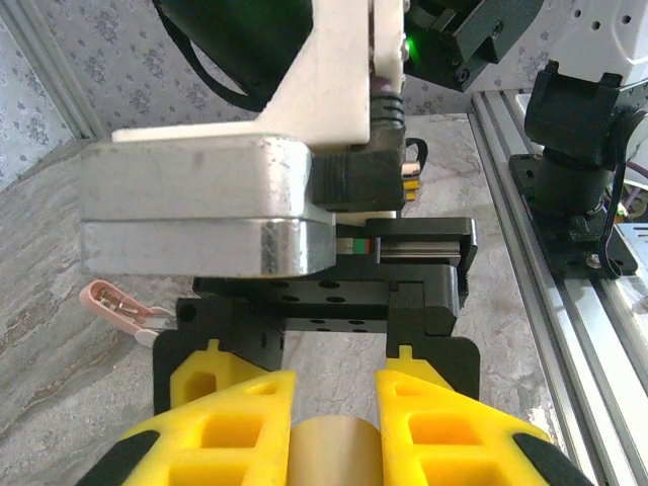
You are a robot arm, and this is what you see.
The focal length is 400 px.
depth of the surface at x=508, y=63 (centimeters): 62.0
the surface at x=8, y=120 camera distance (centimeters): 63.8
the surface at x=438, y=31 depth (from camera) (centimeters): 15.0
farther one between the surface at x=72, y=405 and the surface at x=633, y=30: surface at x=72, y=405
